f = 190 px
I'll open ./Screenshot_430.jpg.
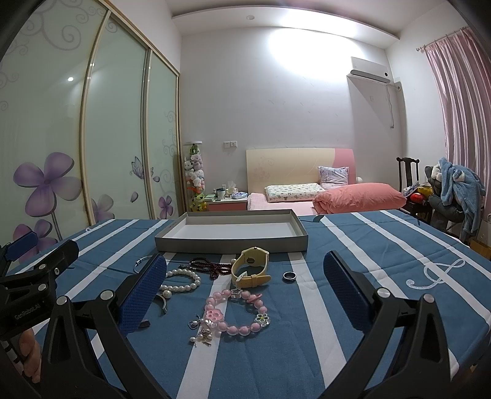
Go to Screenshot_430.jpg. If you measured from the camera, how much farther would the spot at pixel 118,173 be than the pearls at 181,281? 90.5 cm
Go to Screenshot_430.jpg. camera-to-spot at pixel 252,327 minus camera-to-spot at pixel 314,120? -207.0 cm
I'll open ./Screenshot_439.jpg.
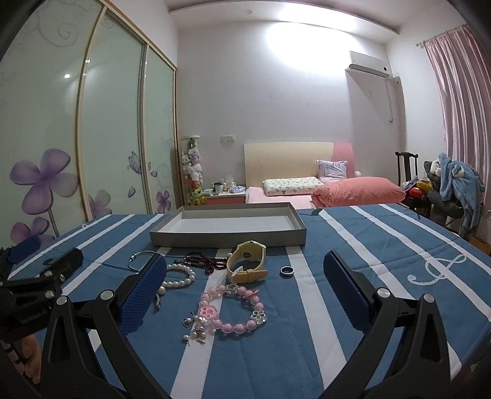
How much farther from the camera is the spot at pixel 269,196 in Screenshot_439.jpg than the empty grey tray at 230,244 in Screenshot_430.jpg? 158.9 cm
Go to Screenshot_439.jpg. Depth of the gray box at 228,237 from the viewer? 35.2 cm
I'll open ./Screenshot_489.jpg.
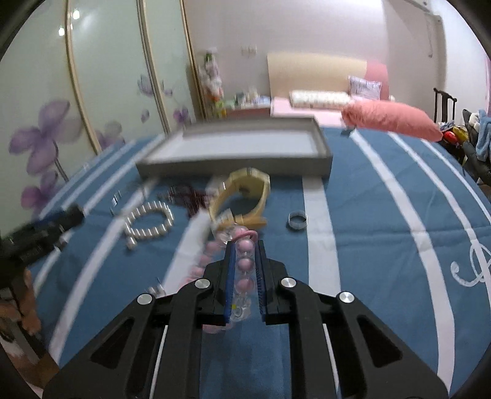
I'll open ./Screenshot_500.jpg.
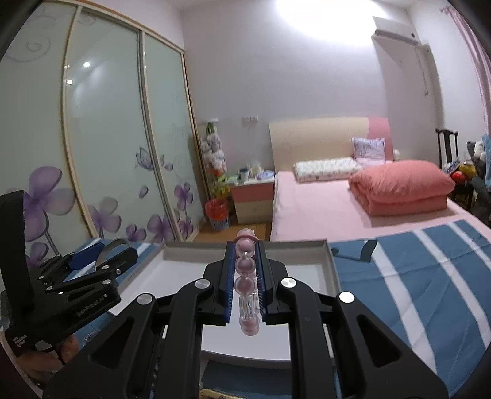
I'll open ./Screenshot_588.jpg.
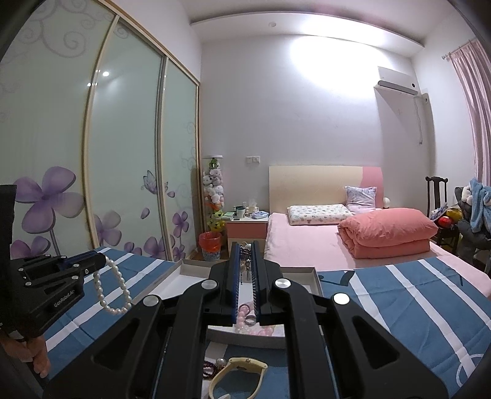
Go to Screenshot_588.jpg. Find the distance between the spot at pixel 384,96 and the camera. 181.3 cm
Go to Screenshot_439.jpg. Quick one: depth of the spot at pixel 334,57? 198.0 cm
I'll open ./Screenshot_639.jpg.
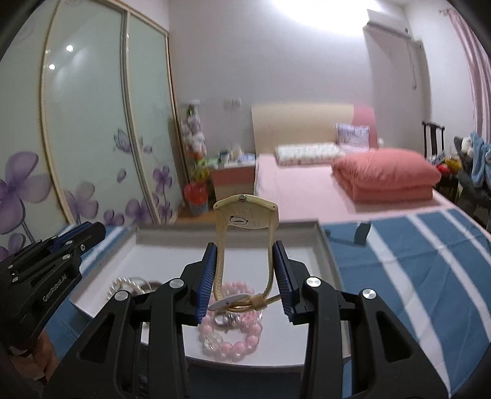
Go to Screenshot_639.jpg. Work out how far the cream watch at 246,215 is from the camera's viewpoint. 13.8 cm
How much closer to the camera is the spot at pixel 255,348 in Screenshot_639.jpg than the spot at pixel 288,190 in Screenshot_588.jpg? 202.4 cm
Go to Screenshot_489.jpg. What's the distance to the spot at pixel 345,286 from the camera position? 12.9 cm
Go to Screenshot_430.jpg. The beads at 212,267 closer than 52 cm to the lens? yes
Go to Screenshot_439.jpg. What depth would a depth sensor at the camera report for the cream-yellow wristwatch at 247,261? 31.3 cm
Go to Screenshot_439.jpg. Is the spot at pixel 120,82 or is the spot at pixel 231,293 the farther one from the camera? the spot at pixel 120,82
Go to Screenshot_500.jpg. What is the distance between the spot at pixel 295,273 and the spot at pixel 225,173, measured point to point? 194.4 cm
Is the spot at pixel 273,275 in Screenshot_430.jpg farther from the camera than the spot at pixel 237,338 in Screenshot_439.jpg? yes
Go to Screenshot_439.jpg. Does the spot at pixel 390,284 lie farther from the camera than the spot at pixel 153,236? no
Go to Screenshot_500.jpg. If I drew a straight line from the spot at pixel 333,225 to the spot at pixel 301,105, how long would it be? 150.4 cm
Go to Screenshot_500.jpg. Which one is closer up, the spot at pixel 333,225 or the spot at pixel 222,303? the spot at pixel 222,303
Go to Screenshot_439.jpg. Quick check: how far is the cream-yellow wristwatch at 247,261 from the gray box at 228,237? 6.1 cm
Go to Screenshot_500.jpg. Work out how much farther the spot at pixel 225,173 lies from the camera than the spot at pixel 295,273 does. 187.6 cm
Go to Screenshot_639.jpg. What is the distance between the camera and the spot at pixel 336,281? 17.1 cm
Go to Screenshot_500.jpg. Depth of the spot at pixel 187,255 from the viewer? 35.7 cm
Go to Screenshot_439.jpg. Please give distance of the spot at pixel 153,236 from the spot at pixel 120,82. 148.7 cm
